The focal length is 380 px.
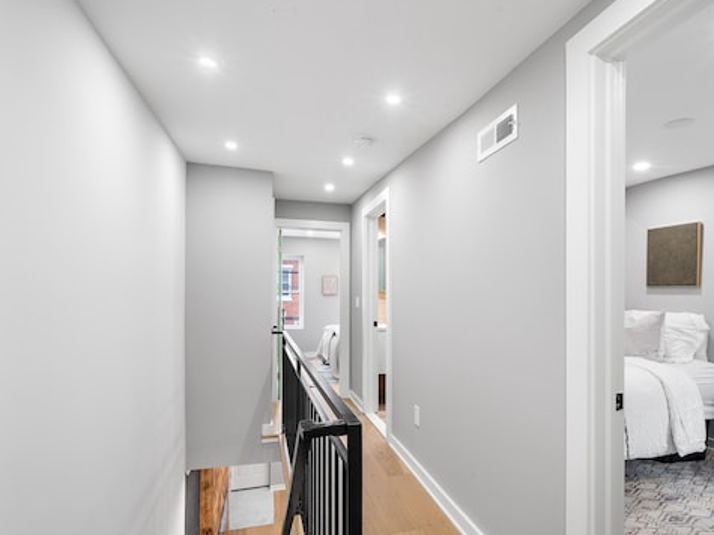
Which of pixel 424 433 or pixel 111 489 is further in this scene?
pixel 424 433

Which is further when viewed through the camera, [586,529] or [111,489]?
[111,489]

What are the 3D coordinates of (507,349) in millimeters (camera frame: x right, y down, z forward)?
(764, 419, 1845)

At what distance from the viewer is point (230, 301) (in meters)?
3.66

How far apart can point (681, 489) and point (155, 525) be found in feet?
12.2

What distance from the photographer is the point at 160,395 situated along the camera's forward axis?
2608 millimetres

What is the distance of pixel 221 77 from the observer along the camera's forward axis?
82.2 inches

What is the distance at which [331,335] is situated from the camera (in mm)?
6542

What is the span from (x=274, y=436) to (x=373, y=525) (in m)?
1.86

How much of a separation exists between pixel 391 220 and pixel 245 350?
1.89 metres

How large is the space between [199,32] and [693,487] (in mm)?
4275

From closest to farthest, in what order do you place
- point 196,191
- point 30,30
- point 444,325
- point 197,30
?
1. point 30,30
2. point 197,30
3. point 444,325
4. point 196,191

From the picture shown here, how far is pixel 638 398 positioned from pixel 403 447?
5.96 ft

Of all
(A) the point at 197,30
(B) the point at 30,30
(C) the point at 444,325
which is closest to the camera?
(B) the point at 30,30

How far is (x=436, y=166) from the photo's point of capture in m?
2.70

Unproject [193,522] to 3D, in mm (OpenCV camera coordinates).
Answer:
(-1567, 2468, 3556)

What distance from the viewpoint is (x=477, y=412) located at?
2.09 metres

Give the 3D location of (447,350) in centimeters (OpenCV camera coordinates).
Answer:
(61, 57, 247)

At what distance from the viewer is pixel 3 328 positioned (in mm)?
1090

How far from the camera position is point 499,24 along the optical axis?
1.58 m

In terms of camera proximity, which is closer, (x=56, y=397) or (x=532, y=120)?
(x=56, y=397)

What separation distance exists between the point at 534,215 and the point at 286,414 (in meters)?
2.47

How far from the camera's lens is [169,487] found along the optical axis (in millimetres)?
2766
